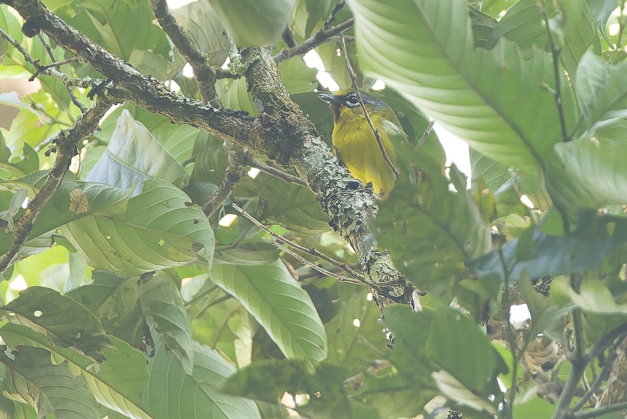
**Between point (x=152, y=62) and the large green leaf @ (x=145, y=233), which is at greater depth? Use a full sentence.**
Ranking point (x=152, y=62) and the large green leaf @ (x=145, y=233) by depth, the farther comes out as point (x=152, y=62).

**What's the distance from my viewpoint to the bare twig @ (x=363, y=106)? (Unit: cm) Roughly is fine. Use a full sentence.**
The bare twig @ (x=363, y=106) is at a depth of 64 cm.

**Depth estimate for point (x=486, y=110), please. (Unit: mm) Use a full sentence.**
Seen from the camera, point (x=486, y=110) lies at a depth of 475 mm.

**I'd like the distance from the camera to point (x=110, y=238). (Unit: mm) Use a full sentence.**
Point (x=110, y=238) appears at a camera distance of 698 mm.

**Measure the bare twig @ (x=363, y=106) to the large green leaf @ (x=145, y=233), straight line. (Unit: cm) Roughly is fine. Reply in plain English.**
Straight-line distance, the bare twig @ (x=363, y=106) to the large green leaf @ (x=145, y=233): 21 cm.

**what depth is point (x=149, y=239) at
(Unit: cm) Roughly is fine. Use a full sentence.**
Point (x=149, y=239) has a depth from the camera of 69 cm.

